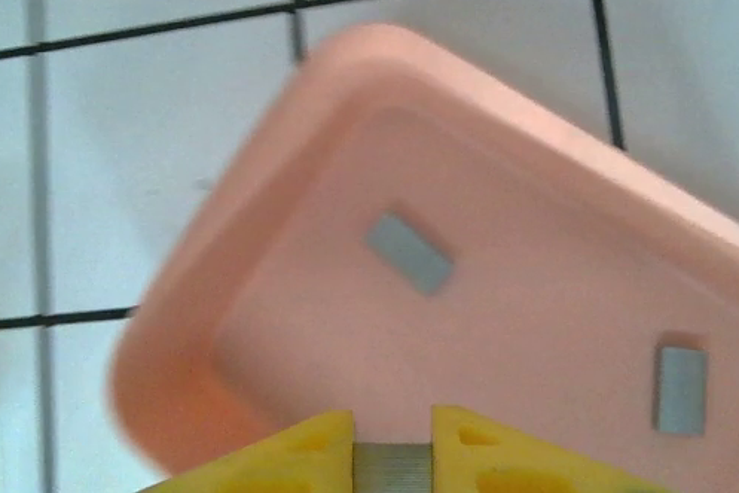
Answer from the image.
What's the left/right, up/down, in/out move that gets the jaws onto the silvery ribbed strip at column 390, row 472?
Answer: 0.0 inches left / 0.0 inches down / 0.2 inches back.
